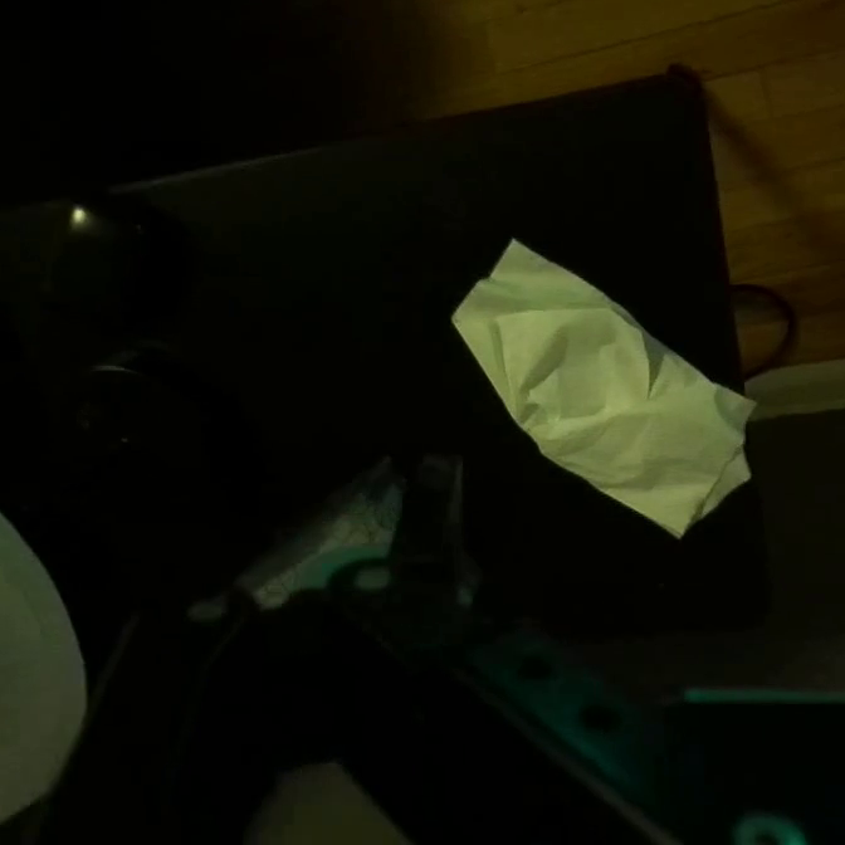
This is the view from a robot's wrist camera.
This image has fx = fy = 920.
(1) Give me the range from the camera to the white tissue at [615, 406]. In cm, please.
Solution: ~61 cm.
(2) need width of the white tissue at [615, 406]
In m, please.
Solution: ~0.11 m.
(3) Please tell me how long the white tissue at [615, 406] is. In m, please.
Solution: ~0.22 m.
